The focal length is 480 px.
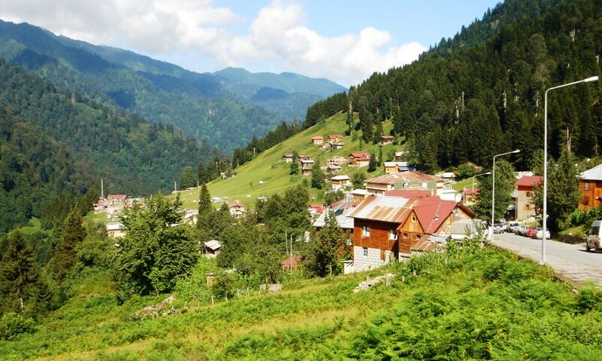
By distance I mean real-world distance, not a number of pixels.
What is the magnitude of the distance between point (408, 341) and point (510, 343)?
2227 mm

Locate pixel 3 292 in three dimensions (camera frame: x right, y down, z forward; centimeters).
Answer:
(-3429, 1295, 5508)

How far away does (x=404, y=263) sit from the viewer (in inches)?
1217

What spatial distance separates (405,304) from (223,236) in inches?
2245

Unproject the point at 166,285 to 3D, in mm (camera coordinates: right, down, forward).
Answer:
(-12817, 9963, 45449)

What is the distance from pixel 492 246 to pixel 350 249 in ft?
74.6

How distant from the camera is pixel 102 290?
5675cm

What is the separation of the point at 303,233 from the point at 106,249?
98.5ft

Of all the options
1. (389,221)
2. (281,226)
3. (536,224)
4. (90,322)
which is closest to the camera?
(90,322)

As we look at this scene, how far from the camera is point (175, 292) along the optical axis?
43418 mm

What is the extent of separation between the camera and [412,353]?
1087cm

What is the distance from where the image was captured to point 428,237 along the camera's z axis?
3872cm

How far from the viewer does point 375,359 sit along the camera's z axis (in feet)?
36.8

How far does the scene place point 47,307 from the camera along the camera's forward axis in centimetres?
4775

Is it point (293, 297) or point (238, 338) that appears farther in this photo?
point (293, 297)

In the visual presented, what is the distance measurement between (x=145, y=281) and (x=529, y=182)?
182ft

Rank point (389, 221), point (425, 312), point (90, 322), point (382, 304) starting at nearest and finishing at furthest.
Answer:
point (425, 312) < point (382, 304) < point (90, 322) < point (389, 221)

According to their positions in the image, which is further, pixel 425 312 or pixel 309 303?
pixel 309 303

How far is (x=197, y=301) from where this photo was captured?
34.2 metres

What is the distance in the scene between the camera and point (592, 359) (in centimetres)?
877

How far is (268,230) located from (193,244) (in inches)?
1176

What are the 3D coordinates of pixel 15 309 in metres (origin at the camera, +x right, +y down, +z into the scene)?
(-30.22, 13.64, 50.59)
